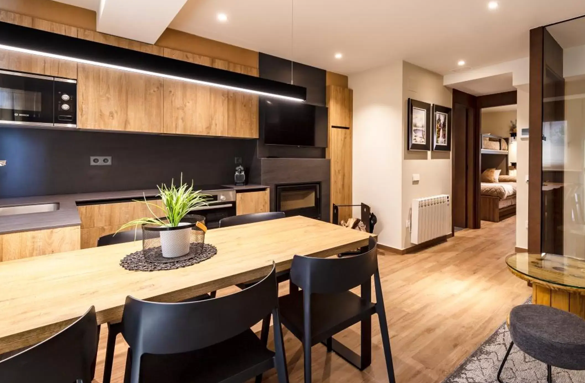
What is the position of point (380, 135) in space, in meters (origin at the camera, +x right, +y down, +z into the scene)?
(1.28, -0.82, 4.35)

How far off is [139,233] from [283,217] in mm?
1087

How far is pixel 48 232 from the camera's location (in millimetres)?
2027

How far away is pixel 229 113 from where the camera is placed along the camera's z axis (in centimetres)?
379

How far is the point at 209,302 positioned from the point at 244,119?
309 centimetres

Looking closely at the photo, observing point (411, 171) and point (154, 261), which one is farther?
point (411, 171)

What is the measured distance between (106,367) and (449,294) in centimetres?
278

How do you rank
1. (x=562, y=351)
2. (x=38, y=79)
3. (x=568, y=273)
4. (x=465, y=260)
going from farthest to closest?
(x=465, y=260) > (x=38, y=79) > (x=568, y=273) > (x=562, y=351)

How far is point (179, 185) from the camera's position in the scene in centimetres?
383

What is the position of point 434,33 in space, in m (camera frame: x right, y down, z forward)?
(1.53, -1.69, 3.11)

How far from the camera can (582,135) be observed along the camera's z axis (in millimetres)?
2762

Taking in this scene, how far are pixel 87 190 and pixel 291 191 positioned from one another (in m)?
2.25

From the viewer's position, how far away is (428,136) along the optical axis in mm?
4420

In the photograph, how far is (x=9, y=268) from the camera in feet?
4.99

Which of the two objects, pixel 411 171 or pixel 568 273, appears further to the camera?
pixel 411 171

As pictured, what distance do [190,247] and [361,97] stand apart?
3.76 meters

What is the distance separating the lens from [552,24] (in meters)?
2.77

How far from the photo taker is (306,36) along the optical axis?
11.1 ft

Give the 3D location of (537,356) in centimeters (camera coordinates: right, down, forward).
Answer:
(124, 82, 151)

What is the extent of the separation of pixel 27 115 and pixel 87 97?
45 centimetres

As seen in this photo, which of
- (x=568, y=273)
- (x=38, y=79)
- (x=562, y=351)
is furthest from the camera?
(x=38, y=79)

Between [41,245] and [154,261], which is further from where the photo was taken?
[41,245]

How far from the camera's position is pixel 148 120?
3.30 meters
